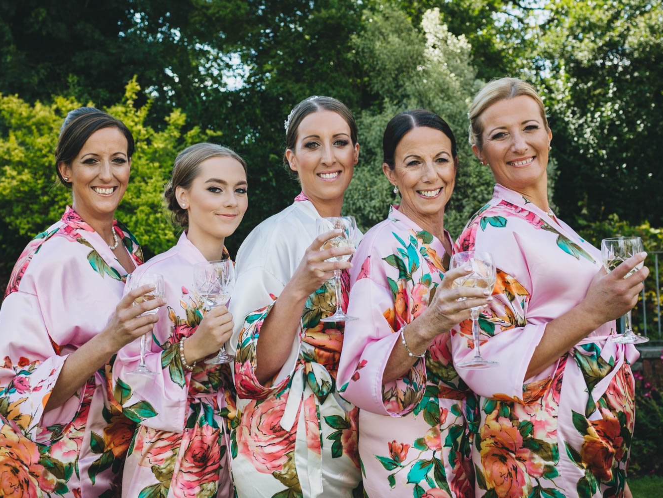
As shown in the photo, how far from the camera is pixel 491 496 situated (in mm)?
2598

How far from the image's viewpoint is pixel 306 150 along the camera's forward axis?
10.7ft

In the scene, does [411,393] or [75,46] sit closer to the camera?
[411,393]

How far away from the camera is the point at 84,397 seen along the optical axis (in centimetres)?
294

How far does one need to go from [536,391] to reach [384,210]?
961 centimetres

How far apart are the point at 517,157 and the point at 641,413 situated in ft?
15.2

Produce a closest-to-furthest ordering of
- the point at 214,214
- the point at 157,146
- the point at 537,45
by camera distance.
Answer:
1. the point at 214,214
2. the point at 157,146
3. the point at 537,45

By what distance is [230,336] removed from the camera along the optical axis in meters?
2.62

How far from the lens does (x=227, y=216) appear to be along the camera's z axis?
332cm

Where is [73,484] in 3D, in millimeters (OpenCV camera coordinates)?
(-1313, 1196, 2863)

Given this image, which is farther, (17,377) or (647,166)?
(647,166)

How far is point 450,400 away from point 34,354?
2075mm

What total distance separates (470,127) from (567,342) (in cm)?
139

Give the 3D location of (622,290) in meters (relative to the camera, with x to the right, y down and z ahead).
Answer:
(1.18, 0.17, 2.32)

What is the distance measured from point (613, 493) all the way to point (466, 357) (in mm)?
977

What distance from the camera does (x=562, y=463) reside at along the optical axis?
8.11 ft

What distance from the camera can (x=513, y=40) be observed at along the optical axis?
19851mm

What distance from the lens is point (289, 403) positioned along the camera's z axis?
2.69m

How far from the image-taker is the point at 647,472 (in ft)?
19.2

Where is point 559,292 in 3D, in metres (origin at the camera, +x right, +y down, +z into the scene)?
(1.02, 0.19, 2.56)

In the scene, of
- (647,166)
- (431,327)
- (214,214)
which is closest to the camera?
(431,327)

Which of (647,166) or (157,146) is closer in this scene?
(157,146)

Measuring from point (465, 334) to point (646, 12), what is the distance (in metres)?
15.9
